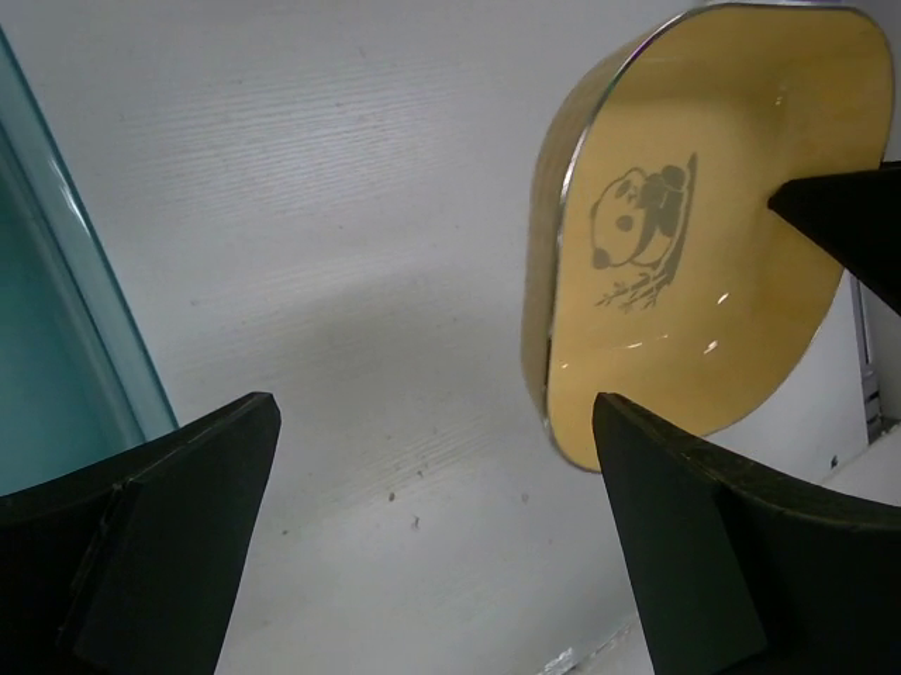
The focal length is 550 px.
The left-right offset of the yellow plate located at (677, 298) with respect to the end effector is 9.4 centimetres to the right.
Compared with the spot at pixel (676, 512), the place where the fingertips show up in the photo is higher.
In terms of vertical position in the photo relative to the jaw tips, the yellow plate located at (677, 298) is further up.
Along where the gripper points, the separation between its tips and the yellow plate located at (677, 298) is 6.9 centimetres.
